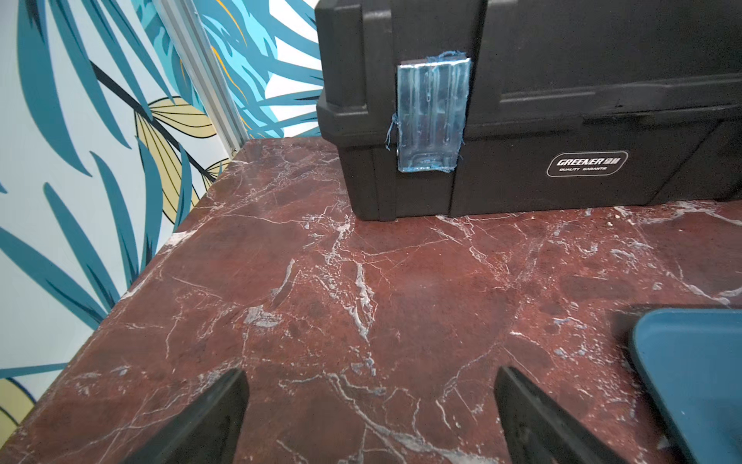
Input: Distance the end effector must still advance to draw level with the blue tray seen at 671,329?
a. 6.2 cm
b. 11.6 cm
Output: a. 6.2 cm
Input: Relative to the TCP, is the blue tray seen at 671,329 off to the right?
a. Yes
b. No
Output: a. Yes
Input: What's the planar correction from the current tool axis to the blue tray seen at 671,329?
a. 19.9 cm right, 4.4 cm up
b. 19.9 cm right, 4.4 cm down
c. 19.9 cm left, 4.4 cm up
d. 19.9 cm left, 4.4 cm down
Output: b. 19.9 cm right, 4.4 cm down
